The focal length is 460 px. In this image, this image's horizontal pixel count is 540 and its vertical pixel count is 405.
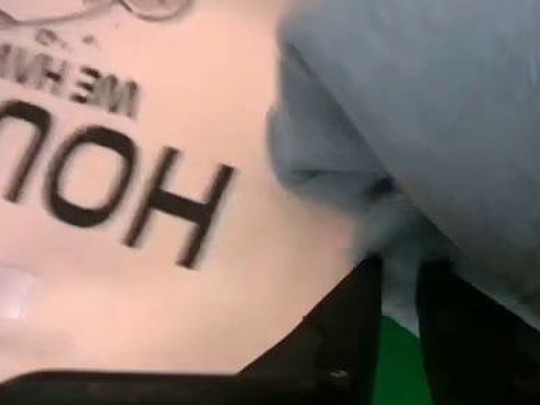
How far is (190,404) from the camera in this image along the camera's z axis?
37 mm

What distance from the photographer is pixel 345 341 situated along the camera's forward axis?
2.57 inches

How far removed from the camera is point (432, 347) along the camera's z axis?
8.3 centimetres

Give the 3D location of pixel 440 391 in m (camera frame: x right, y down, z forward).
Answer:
(0.031, 0.035, 0.081)

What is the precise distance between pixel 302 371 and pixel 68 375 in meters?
0.029

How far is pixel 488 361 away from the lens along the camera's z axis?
57 millimetres

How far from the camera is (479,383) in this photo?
6.0 cm

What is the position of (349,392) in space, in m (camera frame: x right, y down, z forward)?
(0.009, 0.022, 0.053)

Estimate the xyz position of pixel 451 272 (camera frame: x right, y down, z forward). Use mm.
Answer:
(38, 15, 91)

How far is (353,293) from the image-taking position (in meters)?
0.082

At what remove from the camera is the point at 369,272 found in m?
0.093

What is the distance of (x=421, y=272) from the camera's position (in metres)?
0.093

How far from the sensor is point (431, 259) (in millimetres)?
95
